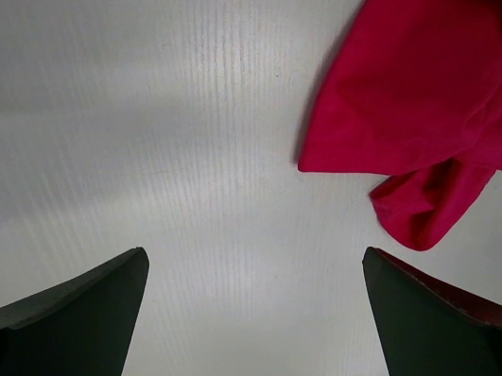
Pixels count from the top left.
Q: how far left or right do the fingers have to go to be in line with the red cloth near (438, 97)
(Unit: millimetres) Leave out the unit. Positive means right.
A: 120
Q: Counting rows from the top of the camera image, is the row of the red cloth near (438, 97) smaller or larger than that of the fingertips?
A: smaller
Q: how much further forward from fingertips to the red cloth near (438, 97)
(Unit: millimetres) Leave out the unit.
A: 131
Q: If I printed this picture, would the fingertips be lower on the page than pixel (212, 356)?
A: no
